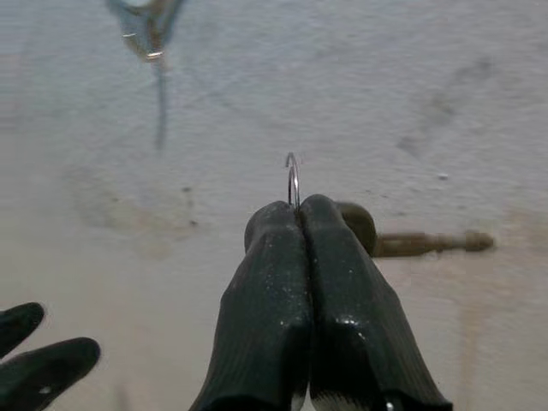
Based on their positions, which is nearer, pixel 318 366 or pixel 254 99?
pixel 318 366

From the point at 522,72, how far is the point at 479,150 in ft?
0.10

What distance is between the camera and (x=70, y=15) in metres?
0.19

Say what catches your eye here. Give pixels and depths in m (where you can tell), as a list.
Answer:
- thin metal ring [293,179]
- key [425,243]: 0.174 m

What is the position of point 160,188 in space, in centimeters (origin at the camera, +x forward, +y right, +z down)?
(23.2, -7.6, -0.9)

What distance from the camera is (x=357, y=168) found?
17.0 cm

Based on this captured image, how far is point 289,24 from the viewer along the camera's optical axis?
6.03 inches

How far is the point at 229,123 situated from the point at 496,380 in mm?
208

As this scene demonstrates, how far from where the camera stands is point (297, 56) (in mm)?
158

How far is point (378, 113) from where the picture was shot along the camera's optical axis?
155 mm

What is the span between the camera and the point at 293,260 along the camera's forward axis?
66 mm

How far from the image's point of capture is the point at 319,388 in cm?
6.2

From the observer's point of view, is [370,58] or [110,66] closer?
[370,58]

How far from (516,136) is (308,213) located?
107 millimetres

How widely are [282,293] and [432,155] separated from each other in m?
0.12

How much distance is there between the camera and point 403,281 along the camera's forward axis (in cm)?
18.9

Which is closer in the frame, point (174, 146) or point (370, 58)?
point (370, 58)

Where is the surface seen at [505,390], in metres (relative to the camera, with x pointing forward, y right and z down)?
(0.198, 0.132, 0.106)
